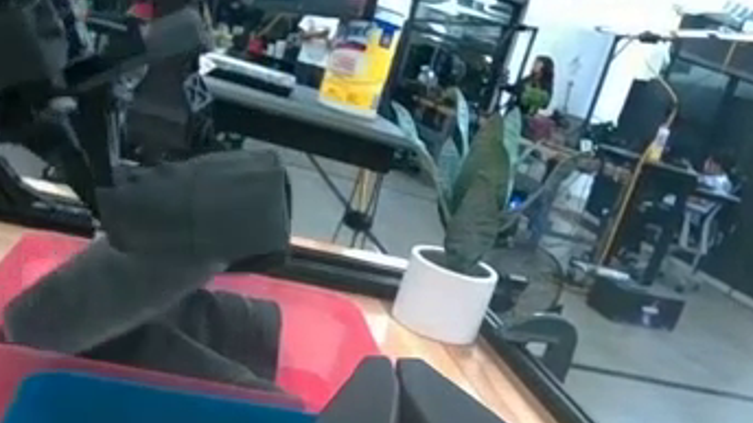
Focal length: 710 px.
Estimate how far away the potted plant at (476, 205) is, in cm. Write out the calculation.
Real size ≈ 21.5 cm
Opposite edges: (474, 339), (478, 131)
Size in the image = √((478 − 474)² + (339 − 131)²) = 208 px
Distance from the camera = focal length × real size ÷ size in the image = 710 × 21.5 ÷ 208 = 73.4 cm
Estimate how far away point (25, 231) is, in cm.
69.8
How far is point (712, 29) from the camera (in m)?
4.34
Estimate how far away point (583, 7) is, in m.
4.61
